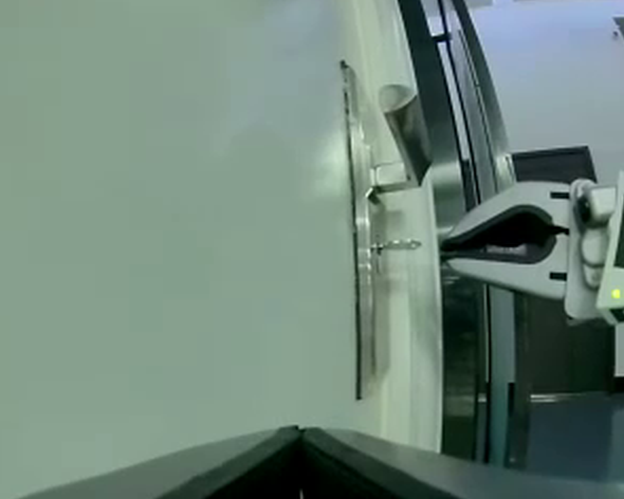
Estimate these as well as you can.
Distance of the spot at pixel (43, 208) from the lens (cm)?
6.5
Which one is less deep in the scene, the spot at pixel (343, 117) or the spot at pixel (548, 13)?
spot at pixel (343, 117)
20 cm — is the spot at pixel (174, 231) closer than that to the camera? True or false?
True.
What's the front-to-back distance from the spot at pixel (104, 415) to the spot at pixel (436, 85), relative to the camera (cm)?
56.3
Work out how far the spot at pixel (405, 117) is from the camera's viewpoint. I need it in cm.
19.2
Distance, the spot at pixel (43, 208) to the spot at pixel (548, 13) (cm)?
434.6
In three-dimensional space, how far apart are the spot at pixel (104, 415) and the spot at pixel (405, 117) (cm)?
21.2
